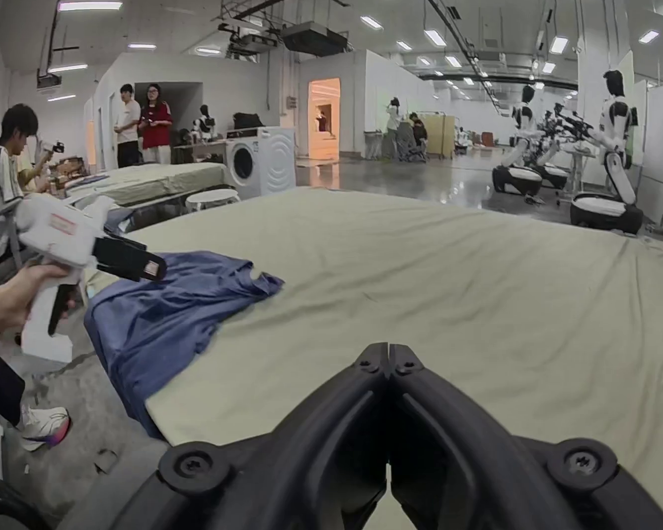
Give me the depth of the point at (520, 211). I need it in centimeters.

263.4 centimeters

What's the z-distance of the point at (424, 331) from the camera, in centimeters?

40.1 centimeters

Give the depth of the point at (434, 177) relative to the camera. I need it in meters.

4.725 meters

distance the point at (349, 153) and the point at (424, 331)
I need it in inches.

307.4 inches

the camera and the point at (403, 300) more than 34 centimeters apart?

yep

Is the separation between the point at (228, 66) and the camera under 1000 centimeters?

yep

